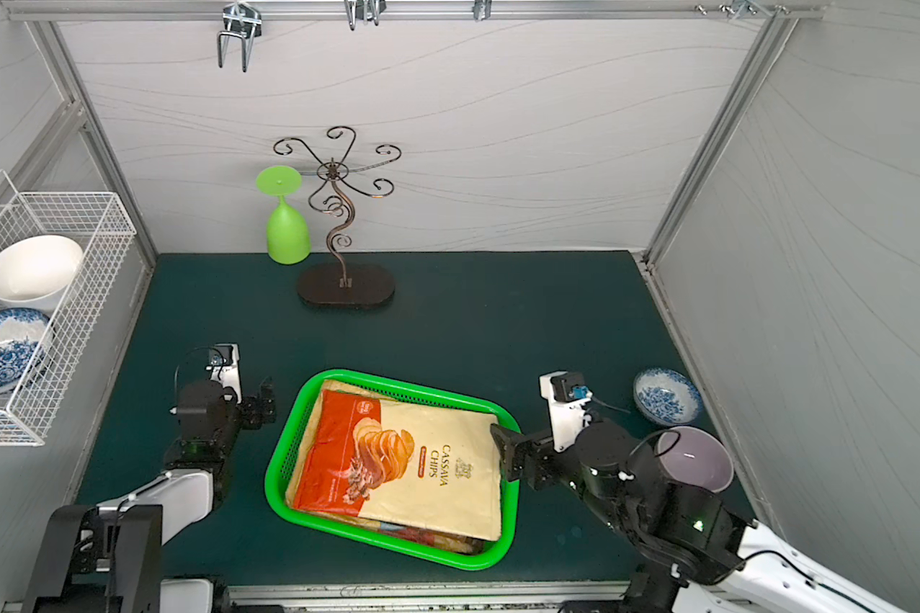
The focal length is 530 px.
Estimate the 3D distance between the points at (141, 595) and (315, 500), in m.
0.341
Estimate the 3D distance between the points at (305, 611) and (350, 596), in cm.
7.0
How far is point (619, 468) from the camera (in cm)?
52.2
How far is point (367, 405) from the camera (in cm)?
84.6
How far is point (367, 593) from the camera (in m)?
0.810
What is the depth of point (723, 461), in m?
0.865
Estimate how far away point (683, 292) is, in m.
1.154
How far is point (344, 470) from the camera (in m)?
0.777
